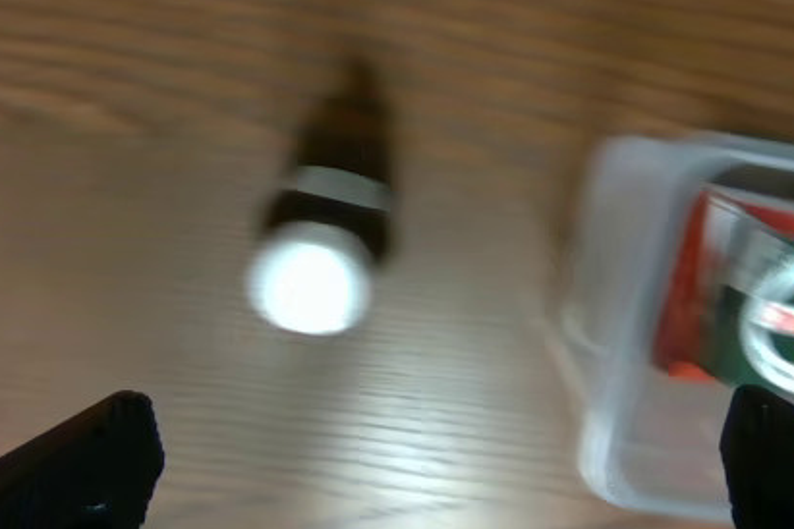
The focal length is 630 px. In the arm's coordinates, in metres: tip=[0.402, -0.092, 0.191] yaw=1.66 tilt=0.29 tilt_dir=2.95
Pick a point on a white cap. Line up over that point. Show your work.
White cap: at (308, 282)
Where the gripper would land: (388, 197)
Gap right in the image: about -0.026 m
Gap up in the image: about -0.006 m
Image right, in the arm's axes = (cos(yaw), sin(yaw)) = (cos(1.66), sin(1.66)) = (-0.089, 0.996)
Image up, in the arm's axes = (-sin(yaw), cos(yaw)) = (-0.996, -0.089)
Move = gap right * image right + gap up * image up = -0.026 * (-0.089, 0.996) + (-0.006) * (-0.996, -0.089) = (0.008, -0.025) m
Goal = tip + move = (0.402, -0.092) + (0.008, -0.025) = (0.410, -0.117) m
Distance to move = sqrt(0.008^2 + (-0.025)^2) = 0.026 m
Lined up to begin with (within 0.02 m)? 0.026 >= 0.02, so no
